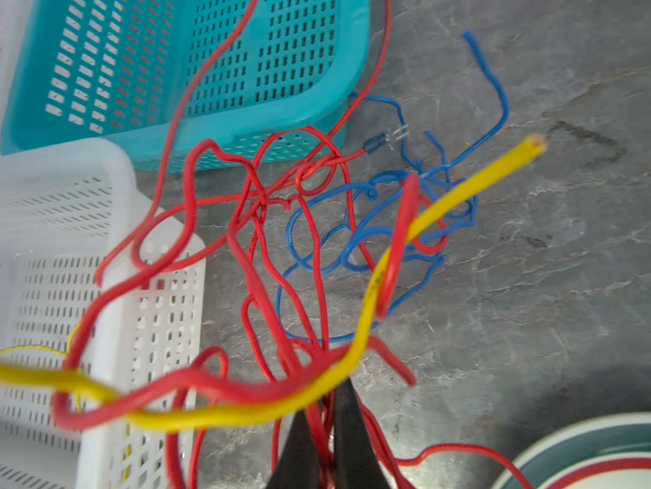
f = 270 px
distance from camera to the spot at pixel (475,428)	16.9 centimetres
farther one between the spot at pixel (614,274) and the spot at pixel (385,67)	the spot at pixel (385,67)
closer one (the spot at pixel (97,31), the spot at pixel (300,391))	the spot at pixel (300,391)
the spot at pixel (387,109) depth from viewpoint	21.6 centimetres
distance from the spot at pixel (300,391) to the spot at pixel (614,274)	19.3 centimetres
the spot at pixel (177,284) depth estimate	19.4 centimetres
straight-line distance the spot at pixel (385,67) to the spot at pixel (97,31)	25.3 centimetres
